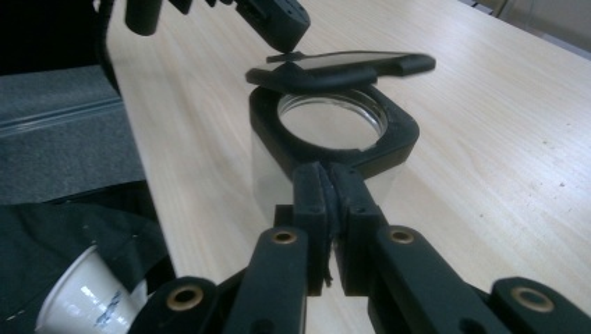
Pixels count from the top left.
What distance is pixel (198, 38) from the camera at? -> 14.5 in.
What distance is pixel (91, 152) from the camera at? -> 40.9 in.
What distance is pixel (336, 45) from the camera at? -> 15.4 in.
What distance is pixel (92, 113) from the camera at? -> 45.8 in.
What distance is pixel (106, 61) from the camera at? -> 12.7 in.
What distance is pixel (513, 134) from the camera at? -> 11.6 in.
